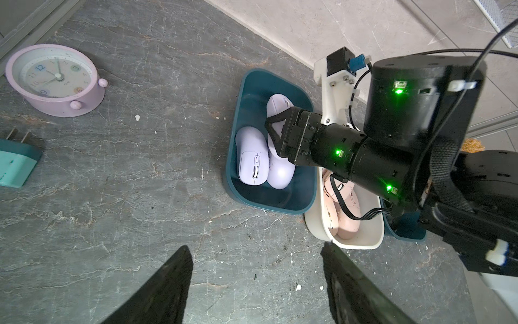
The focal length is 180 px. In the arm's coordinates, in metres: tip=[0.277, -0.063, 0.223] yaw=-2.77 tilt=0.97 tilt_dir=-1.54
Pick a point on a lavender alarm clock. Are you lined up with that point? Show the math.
Lavender alarm clock: pixel (55, 78)
Spot straight below the gripper: (197, 247)
Offset right in the image ≈ -0.214 m
Offset up in the image ≈ 0.195 m
Image right, in the arm's axes = (cos(yaw), sin(yaw)) = (cos(-2.77), sin(-2.77)) = (-0.932, -0.363)
Image up, in the arm's axes = (-sin(yaw), cos(yaw)) = (0.363, -0.932)
Move = offset right × image right + offset up × image up = -0.214 × (-0.932, -0.363) + 0.195 × (0.363, -0.932) = (0.270, -0.104) m
New position = tip + move = (0.277, -0.063) + (0.270, -0.104) = (0.547, -0.167) m
Length of the move = √(0.270² + (-0.104)²) = 0.289 m
Lined up (within 0.02 m)? 0.289 ≥ 0.02, so no
